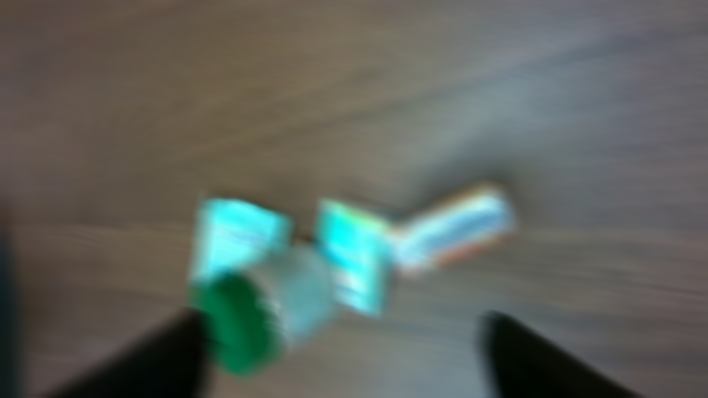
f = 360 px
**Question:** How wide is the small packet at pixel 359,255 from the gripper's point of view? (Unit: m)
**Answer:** 0.050 meters.

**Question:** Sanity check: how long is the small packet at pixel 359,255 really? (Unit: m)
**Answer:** 0.075 meters.

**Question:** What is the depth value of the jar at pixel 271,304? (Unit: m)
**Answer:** 0.224 meters.

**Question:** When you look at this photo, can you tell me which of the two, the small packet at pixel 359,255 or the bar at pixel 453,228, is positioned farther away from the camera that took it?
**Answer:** The small packet.

